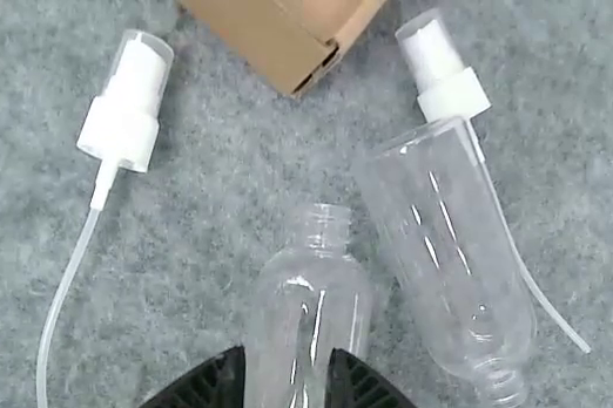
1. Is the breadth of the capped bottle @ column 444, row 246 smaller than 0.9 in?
nope
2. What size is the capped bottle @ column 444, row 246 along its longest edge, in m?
0.125 m
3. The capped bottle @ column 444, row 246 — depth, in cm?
21.7 cm
